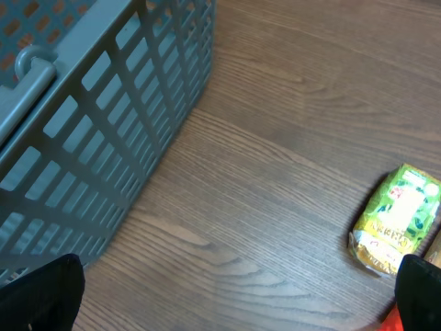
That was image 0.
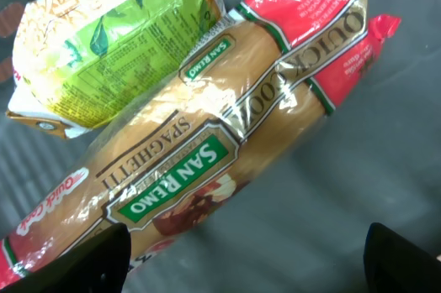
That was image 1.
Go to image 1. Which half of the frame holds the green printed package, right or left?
Left

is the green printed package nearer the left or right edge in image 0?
Right

